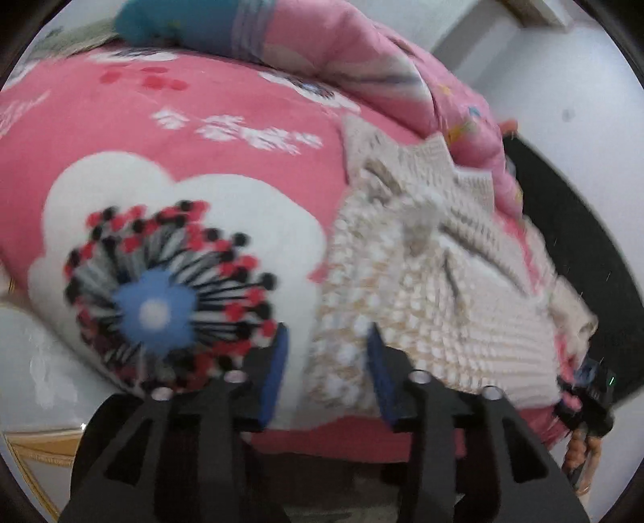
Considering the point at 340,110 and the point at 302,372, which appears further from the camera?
the point at 340,110

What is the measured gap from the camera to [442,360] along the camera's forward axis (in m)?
0.137

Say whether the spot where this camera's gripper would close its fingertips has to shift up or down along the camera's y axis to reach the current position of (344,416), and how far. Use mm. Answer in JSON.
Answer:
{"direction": "down", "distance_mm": 50}

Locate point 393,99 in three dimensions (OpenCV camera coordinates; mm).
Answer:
(199, -476, 550)

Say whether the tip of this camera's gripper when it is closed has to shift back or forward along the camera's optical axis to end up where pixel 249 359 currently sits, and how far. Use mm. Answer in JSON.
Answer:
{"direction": "back", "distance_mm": 40}

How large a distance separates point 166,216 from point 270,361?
8.9cm

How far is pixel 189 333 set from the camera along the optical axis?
0.099 m

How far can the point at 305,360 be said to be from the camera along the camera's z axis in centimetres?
11.6

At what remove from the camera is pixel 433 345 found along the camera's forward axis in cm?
13.9

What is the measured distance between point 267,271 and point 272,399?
64mm

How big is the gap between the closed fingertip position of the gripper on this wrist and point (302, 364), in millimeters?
21

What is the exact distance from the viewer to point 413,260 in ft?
0.582

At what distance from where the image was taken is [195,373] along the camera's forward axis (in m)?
0.100

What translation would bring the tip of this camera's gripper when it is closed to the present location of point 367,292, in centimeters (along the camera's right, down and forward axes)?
(2.7, -2.2, 1.0)

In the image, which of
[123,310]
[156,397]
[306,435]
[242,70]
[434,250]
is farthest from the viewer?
[242,70]

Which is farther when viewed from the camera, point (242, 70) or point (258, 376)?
point (242, 70)

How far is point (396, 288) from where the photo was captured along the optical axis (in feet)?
0.501

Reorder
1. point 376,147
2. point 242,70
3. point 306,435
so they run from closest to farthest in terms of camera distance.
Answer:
1. point 306,435
2. point 376,147
3. point 242,70

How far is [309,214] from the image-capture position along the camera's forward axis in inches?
6.36

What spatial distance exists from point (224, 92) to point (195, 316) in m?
0.274

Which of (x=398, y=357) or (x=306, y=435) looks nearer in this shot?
(x=398, y=357)

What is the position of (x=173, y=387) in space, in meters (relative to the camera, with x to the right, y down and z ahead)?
(-0.073, 0.057, 0.096)

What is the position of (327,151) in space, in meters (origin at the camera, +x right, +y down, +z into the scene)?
(0.006, -0.122, 0.235)

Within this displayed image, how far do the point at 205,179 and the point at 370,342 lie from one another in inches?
5.22

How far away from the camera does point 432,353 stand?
13.6 centimetres

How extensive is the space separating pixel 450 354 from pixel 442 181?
23.7 centimetres

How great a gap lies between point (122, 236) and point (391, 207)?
7.43 inches
